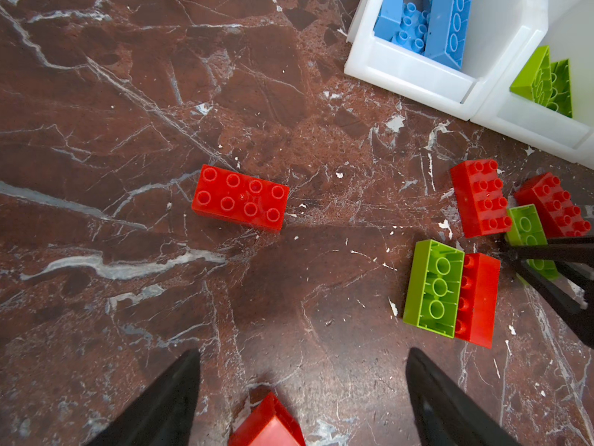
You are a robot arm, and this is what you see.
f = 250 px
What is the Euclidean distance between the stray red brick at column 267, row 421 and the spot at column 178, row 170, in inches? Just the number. 6.7
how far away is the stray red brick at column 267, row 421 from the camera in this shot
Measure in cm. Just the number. 14.8
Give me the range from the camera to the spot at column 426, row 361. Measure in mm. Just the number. 82
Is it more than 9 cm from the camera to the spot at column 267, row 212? Yes.
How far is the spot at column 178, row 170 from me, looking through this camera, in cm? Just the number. 19.4
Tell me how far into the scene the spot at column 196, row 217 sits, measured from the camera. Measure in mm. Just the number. 190
